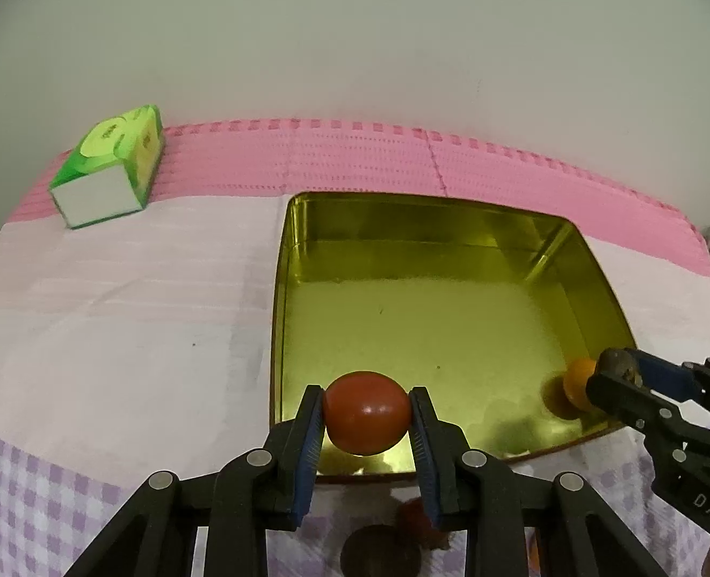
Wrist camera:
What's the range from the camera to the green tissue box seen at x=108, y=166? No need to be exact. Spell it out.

Two hundred eighteen millimetres.

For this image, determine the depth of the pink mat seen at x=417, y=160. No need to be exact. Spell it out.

Three hundred forty-five millimetres.

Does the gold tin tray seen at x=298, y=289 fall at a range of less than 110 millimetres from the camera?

No.

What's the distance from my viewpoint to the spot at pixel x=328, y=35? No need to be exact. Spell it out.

Two hundred ninety-three millimetres.

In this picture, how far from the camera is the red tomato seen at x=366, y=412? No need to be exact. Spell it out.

One hundred millimetres.

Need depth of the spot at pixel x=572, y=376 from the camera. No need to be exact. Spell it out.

One hundred eighty millimetres.

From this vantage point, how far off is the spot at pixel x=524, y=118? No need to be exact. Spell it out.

Three hundred sixty-three millimetres.

